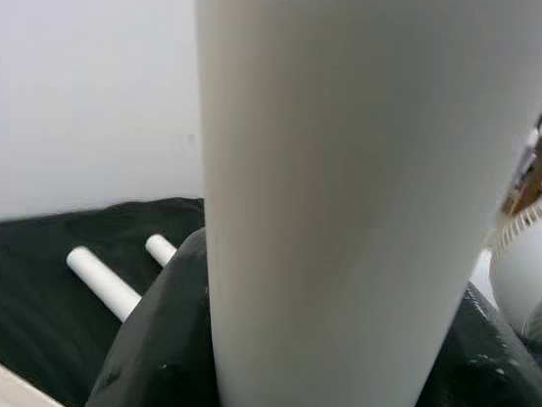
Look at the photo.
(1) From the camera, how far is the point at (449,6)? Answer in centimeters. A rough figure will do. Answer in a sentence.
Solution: The point at (449,6) is at a depth of 4 centimeters.
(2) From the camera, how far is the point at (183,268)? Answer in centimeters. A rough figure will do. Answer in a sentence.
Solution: The point at (183,268) is at a depth of 7 centimeters.
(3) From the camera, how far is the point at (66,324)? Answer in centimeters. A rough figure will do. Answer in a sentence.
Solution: The point at (66,324) is at a depth of 41 centimeters.
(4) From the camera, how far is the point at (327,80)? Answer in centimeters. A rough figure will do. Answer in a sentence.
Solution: The point at (327,80) is at a depth of 5 centimeters.
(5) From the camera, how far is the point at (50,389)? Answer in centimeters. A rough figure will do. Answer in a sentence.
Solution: The point at (50,389) is at a depth of 33 centimeters.
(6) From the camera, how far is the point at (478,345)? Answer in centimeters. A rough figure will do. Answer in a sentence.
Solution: The point at (478,345) is at a depth of 6 centimeters.
